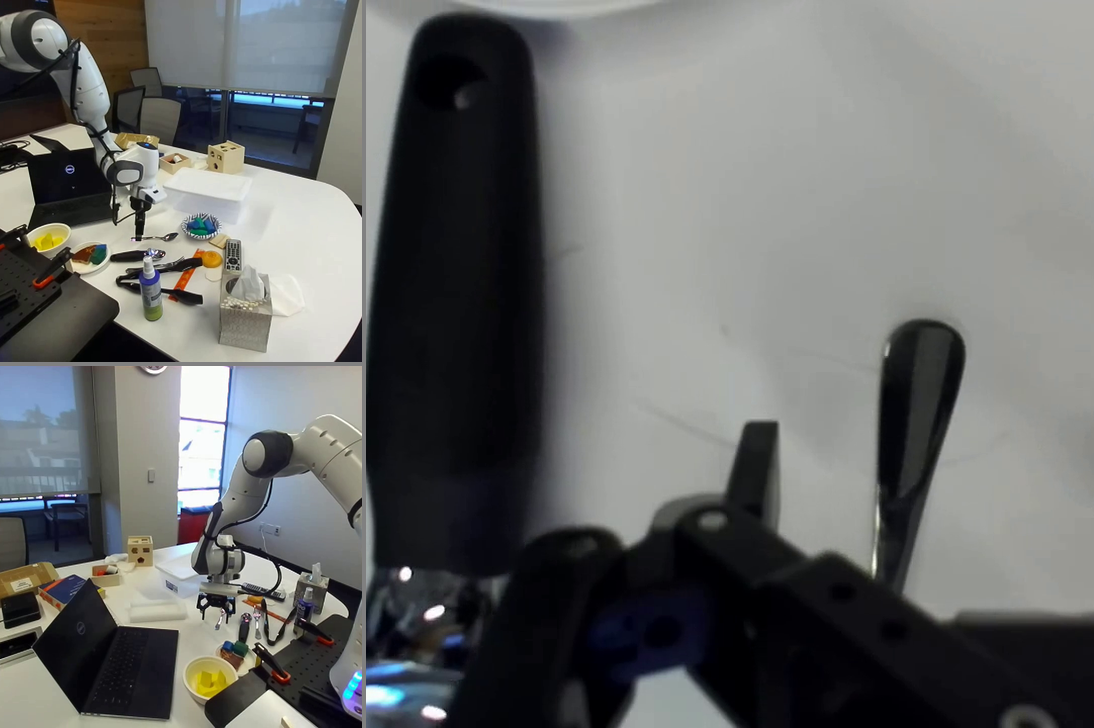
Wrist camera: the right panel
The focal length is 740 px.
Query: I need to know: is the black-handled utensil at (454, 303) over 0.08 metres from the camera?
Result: yes
